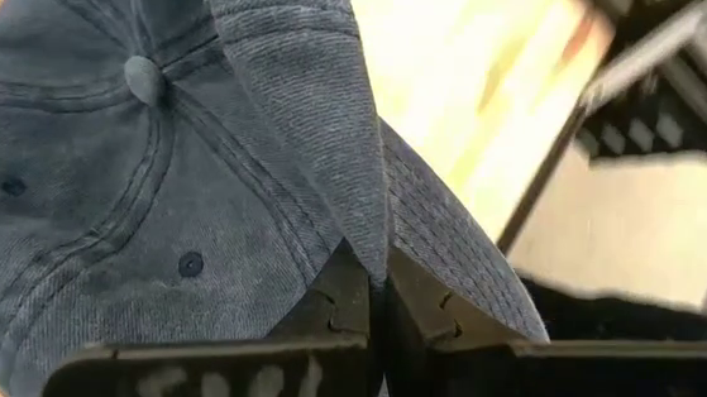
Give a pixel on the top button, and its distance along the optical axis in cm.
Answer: (146, 79), 14 cm
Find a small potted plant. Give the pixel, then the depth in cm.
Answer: I don't see the small potted plant anywhere in the frame.
